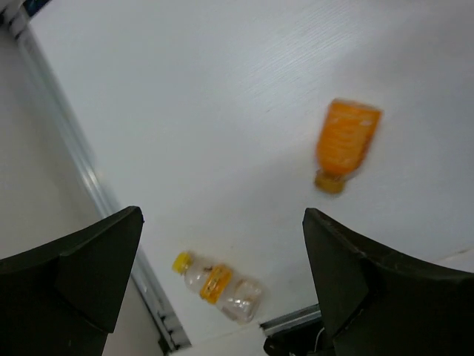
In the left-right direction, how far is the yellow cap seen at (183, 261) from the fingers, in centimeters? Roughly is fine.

left by 7

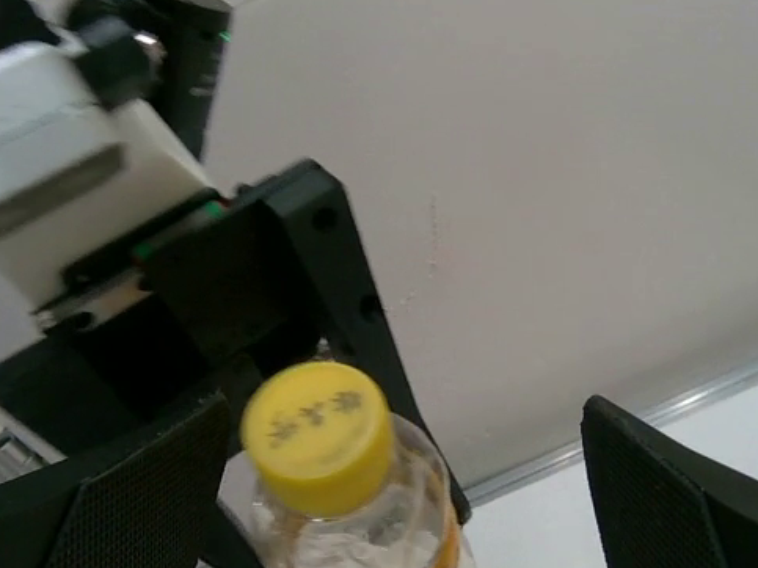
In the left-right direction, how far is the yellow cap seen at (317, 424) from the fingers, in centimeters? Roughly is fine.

left by 2

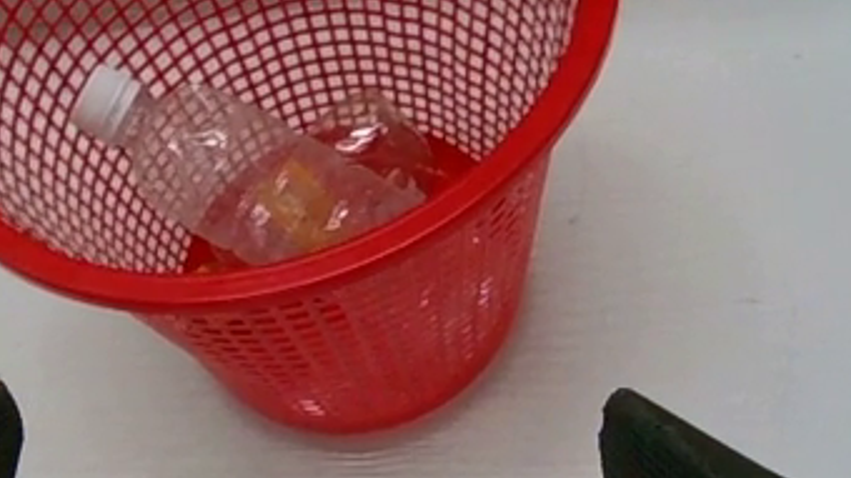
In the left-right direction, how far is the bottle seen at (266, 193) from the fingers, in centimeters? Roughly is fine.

left by 3

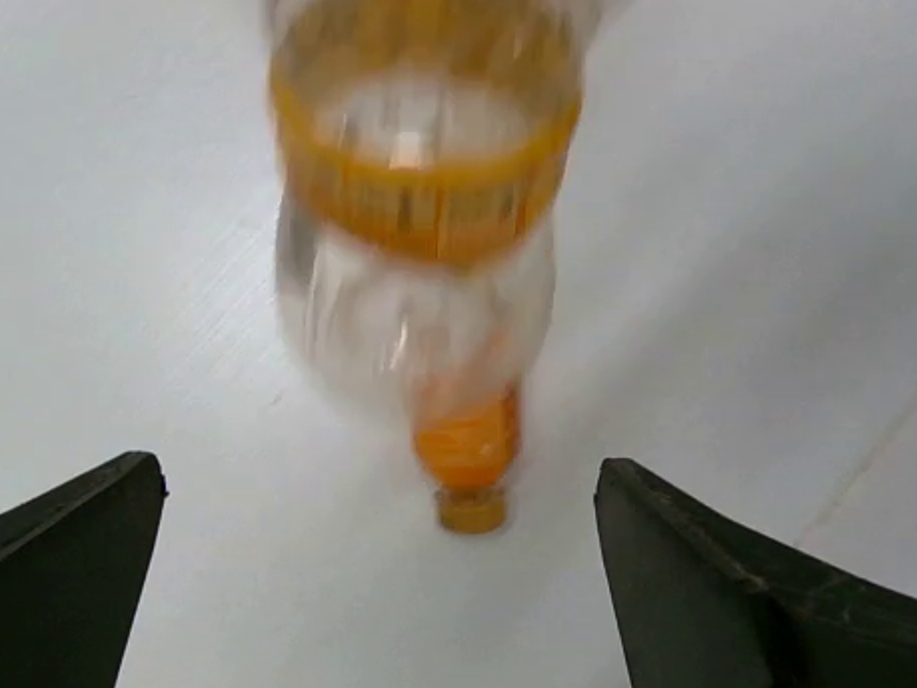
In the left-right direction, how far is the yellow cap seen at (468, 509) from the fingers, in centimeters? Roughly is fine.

right by 4

